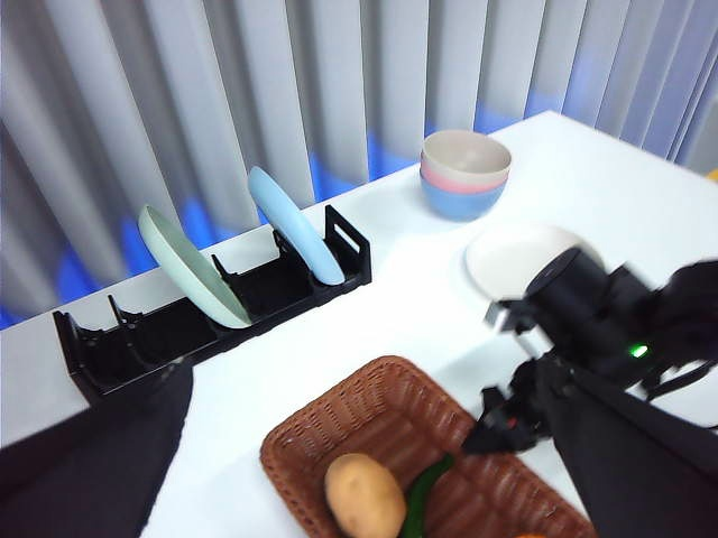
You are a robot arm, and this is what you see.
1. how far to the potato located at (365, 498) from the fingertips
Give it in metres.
0.375 meters
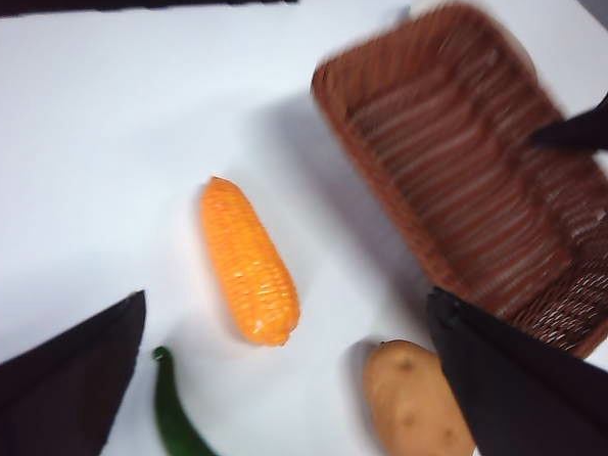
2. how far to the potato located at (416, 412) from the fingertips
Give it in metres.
0.199 meters
